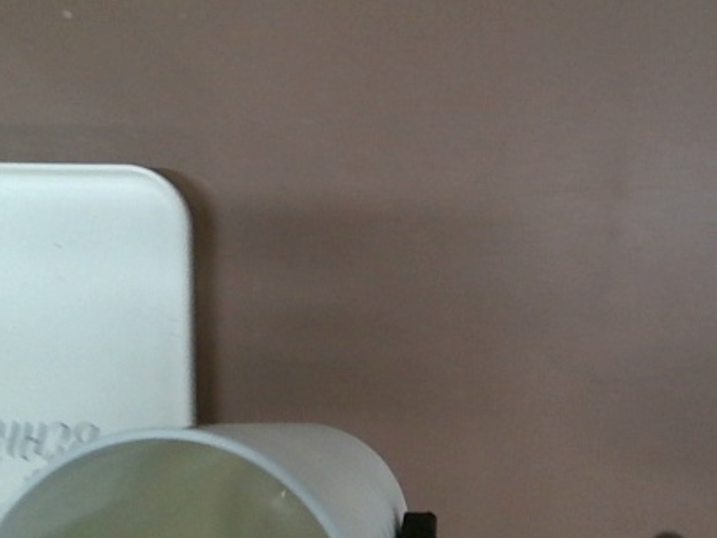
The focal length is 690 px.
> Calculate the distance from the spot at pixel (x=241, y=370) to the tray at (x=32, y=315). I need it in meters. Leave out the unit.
0.125
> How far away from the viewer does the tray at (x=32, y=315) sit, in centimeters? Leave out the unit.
41.2
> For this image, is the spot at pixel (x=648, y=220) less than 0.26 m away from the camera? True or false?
False.
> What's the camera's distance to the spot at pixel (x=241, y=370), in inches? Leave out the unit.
15.5
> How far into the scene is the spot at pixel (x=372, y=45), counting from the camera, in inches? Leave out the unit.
14.5
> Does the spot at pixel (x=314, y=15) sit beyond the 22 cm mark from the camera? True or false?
True.
